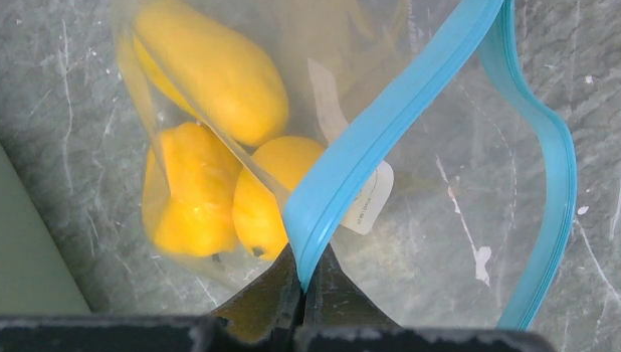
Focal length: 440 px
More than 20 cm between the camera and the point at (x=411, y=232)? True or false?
True.

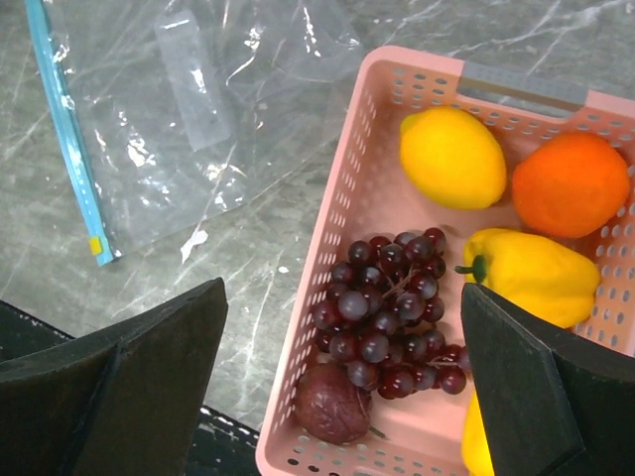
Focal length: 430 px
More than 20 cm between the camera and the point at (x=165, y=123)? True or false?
True.

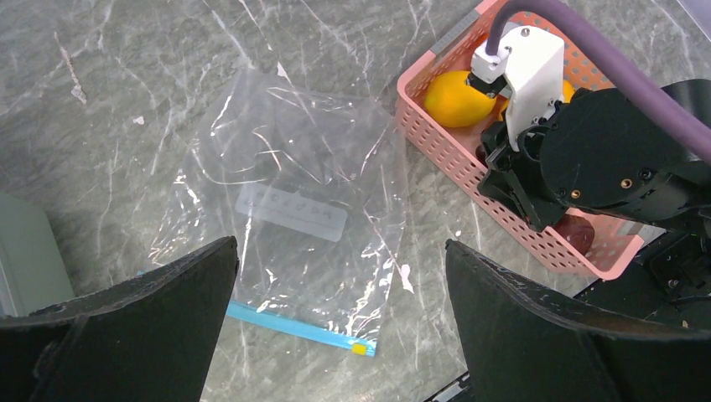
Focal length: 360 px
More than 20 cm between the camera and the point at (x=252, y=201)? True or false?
True.

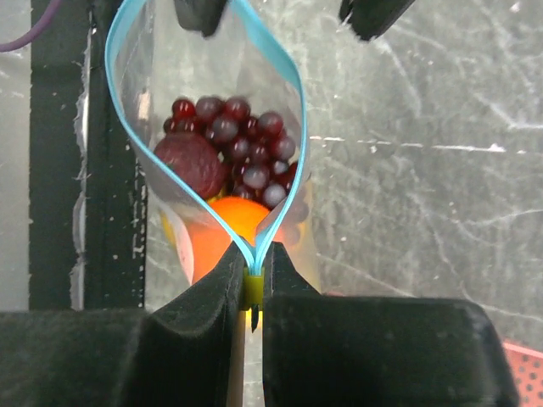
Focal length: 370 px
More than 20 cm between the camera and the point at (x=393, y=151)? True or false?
True.

